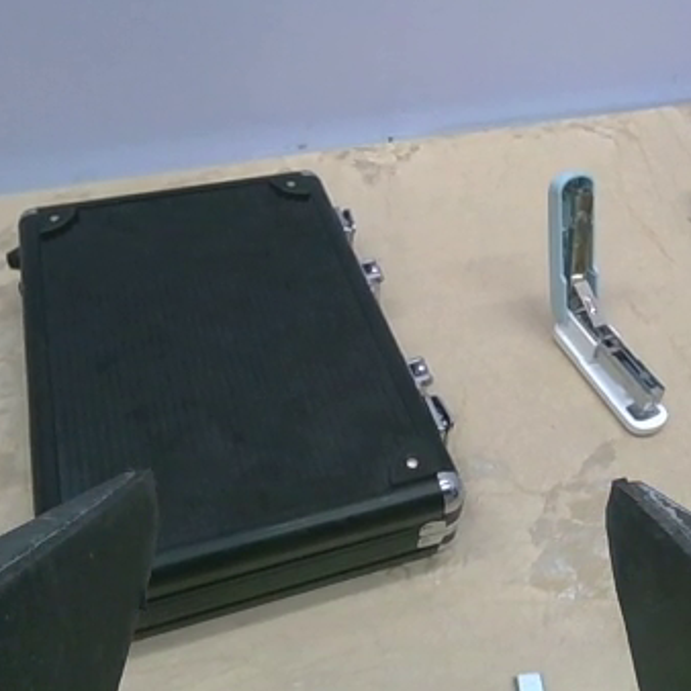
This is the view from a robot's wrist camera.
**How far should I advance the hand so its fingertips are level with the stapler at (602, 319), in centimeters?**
Ignoring sideways offset, the stapler at (602, 319) is ahead of the fingertips along the gripper's pointing direction by 29.6 cm.

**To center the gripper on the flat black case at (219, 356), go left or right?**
Compared with the jaws, the flat black case at (219, 356) is off to the left.

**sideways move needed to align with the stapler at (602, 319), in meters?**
In the left-right direction, the stapler at (602, 319) is displaced from the claw by 0.128 m to the right.

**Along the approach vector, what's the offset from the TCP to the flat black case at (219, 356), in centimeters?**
In the pointing direction, the distance still to close between the jaws and the flat black case at (219, 356) is 22.2 cm.

